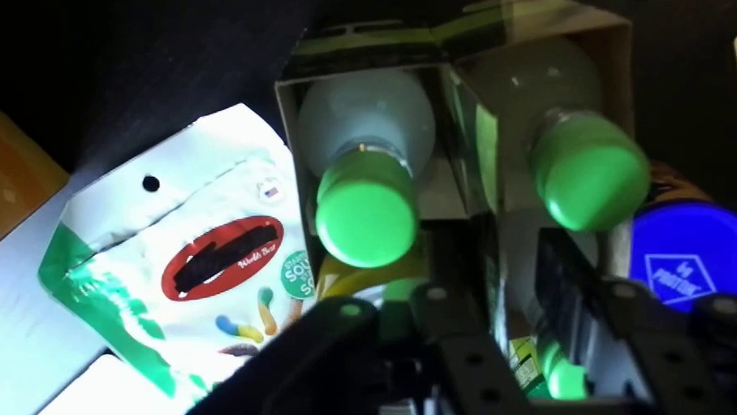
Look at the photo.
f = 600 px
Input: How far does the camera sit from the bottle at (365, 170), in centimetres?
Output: 14.4
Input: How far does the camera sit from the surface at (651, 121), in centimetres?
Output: 30.3
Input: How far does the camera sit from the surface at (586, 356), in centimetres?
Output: 13.5
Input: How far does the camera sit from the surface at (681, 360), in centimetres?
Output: 9.5
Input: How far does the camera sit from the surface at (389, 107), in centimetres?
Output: 17.4
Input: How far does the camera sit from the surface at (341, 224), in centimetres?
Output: 14.4
